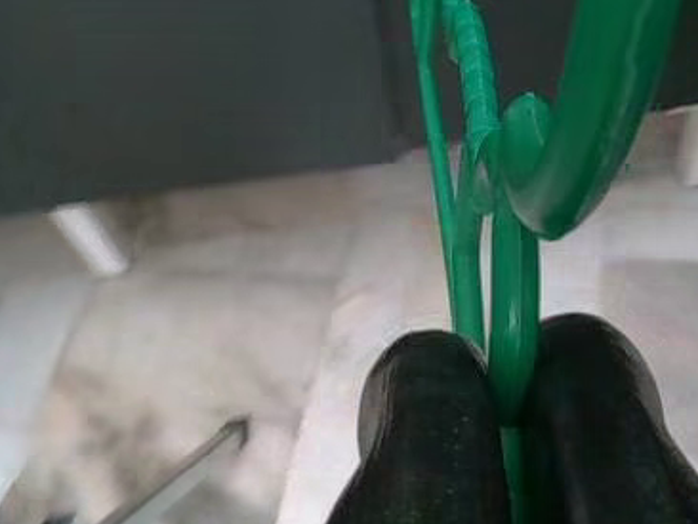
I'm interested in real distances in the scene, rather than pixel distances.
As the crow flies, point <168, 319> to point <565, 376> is 91 cm.
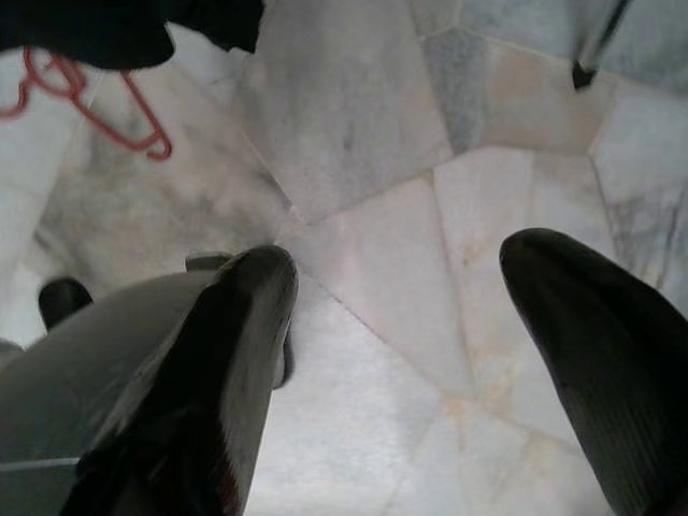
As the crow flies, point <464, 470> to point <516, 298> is 65 cm.
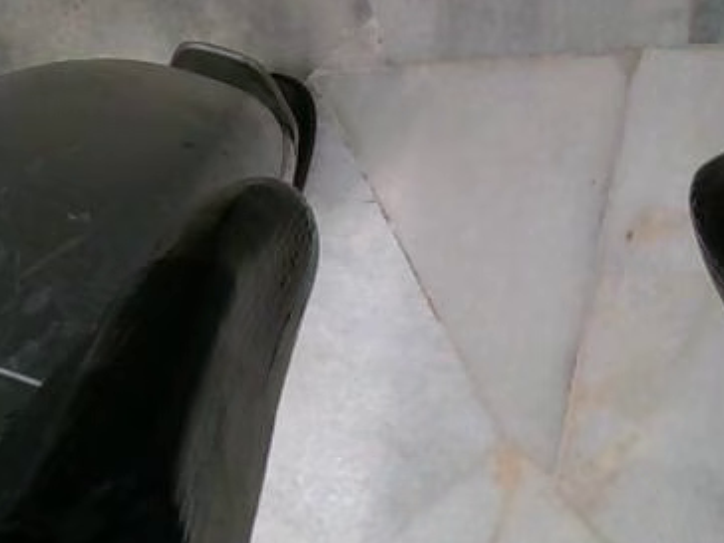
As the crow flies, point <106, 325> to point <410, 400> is 60 cm.
